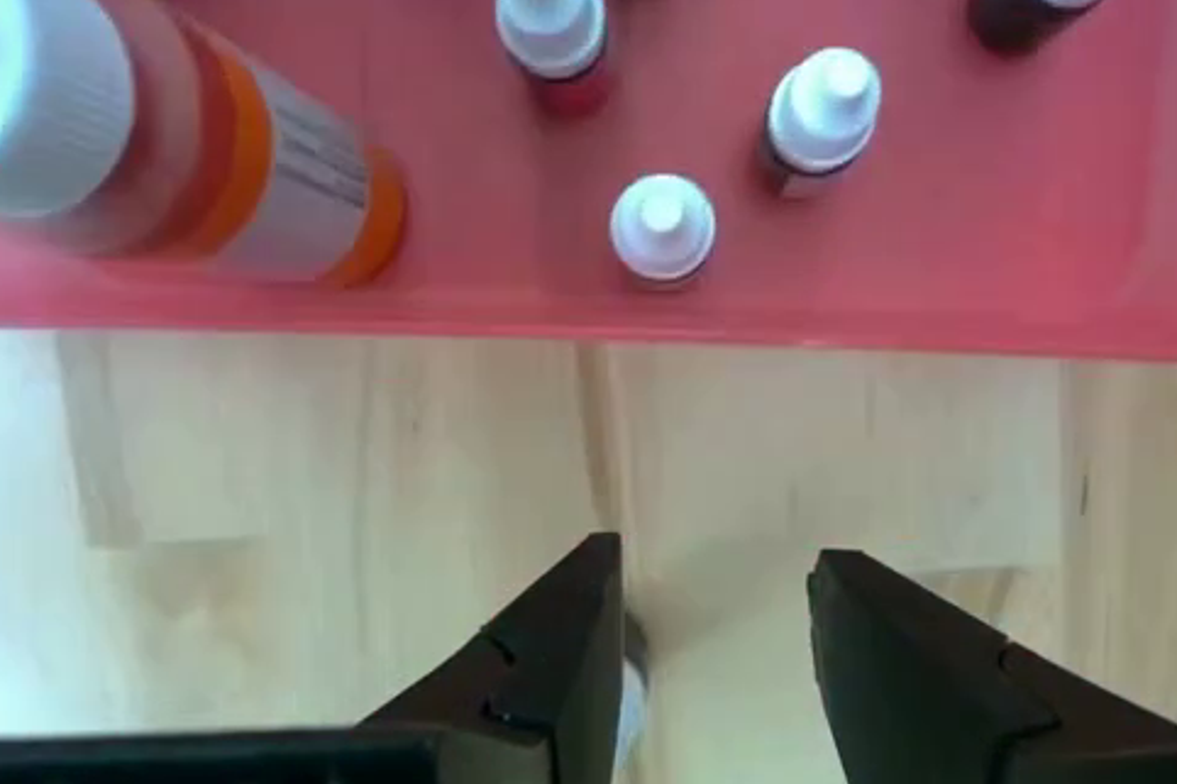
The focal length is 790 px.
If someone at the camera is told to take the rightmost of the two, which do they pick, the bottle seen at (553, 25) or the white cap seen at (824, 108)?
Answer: the white cap
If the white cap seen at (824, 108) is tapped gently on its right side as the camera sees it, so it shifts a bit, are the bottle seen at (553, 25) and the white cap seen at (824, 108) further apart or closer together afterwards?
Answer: closer together
